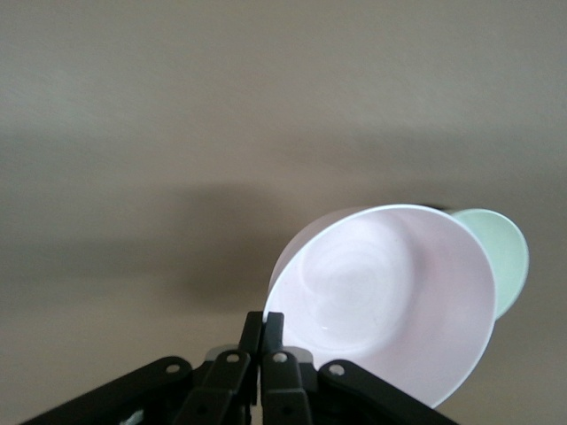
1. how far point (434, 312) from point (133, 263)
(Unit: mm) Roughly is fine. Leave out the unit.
235
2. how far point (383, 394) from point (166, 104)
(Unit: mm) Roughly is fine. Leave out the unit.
247
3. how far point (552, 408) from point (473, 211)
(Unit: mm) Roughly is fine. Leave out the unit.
290
